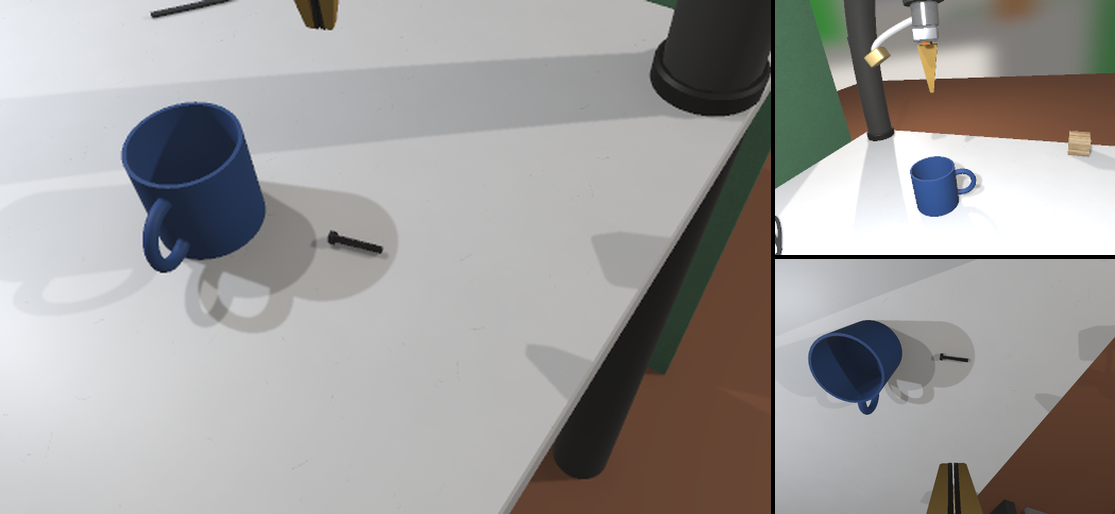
(1) Camera distance of the mug at column 855, row 362 in cm? Round it.
Solution: 28 cm.
(2) How far does the bolt at column 953, row 358 lie from the point of view of this shot in cm? Round it.
Solution: 27 cm.
(3) What distance separates the point at column 1049, row 327 from the camera in cm? Round it.
Solution: 25 cm.
(4) quick check: the point at column 919, row 306 or the point at column 1018, row 472 closer to cam?
Solution: The point at column 919, row 306.
(5) Please report the distance between the lens and the point at column 1072, row 389. (in cm) Round it.
Solution: 116 cm.
(6) Find the real distance, not the image one, between the mug at column 855, row 362 and the point at column 1049, row 327. (in cm) Round it.
Solution: 28 cm.
(7) If you stretched a string from the bolt at column 953, row 358 straight to the point at column 919, row 306, how long would it be in cm? Round it.
Solution: 8 cm.
